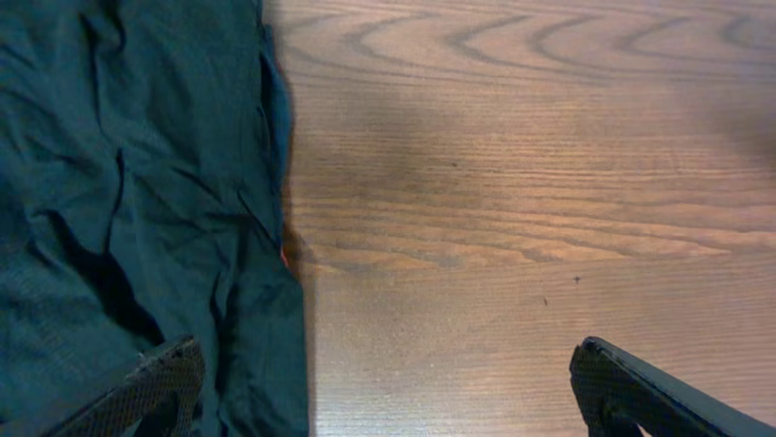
From the tips of the fingers, how far is it to the cloth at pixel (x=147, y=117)?
30.5 cm
